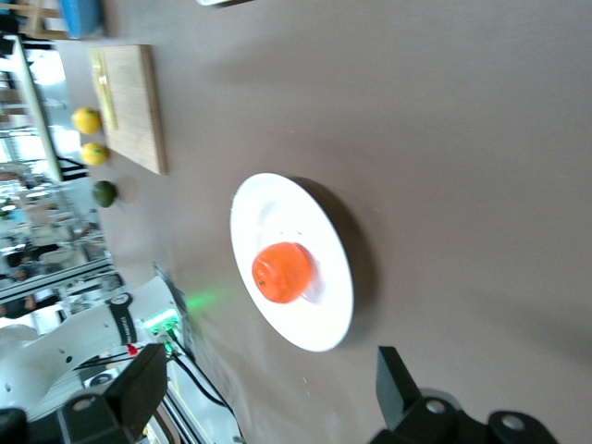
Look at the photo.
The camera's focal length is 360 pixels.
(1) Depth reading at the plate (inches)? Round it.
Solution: Maybe 16 inches.
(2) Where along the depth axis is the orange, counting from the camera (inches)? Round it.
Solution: Close to 15 inches.
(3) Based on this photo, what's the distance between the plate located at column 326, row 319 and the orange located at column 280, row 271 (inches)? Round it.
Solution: It's about 3 inches.
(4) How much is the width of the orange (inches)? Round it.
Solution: It's about 3 inches across.
